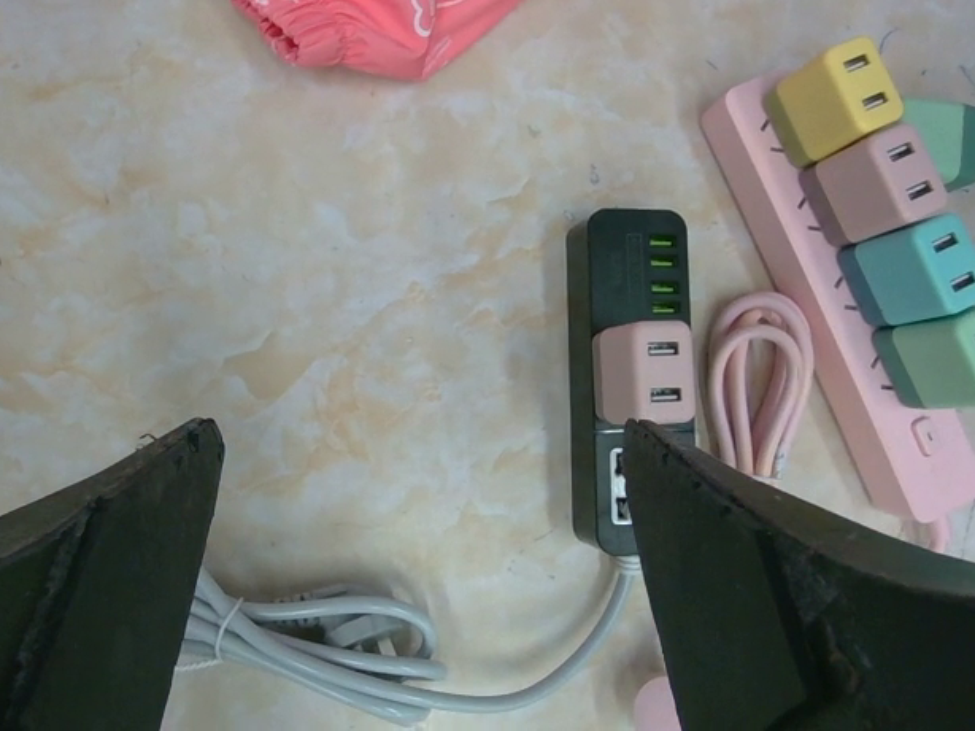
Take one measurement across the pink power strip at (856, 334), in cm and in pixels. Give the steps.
Actual size ≈ 22.9 cm
Edges: (743, 83), (940, 517)
Apparent size = √((940 − 743)² + (517 − 83)²) = 477 px
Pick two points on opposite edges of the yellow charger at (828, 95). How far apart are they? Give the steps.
Actual size ≈ 3.9 cm
Edges: (811, 61), (852, 142)
Apparent size = √((852 − 811)² + (142 − 61)²) = 91 px
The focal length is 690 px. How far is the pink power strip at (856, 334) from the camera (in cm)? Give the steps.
Depth = focal length × actual size ÷ apparent size = 690 × 22.9 ÷ 477 = 33.1 cm
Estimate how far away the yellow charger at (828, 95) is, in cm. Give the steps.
Depth = focal length × actual size ÷ apparent size = 690 × 3.9 ÷ 91 = 29.6 cm
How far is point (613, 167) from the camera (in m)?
0.351
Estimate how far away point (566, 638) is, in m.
0.330
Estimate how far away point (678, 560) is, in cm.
11.7
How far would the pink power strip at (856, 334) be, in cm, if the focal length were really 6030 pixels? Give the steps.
Depth = focal length × actual size ÷ apparent size = 6030 × 22.9 ÷ 477 = 289.5 cm
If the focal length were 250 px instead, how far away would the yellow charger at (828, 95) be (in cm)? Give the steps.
Depth = focal length × actual size ÷ apparent size = 250 × 3.9 ÷ 91 = 10.7 cm
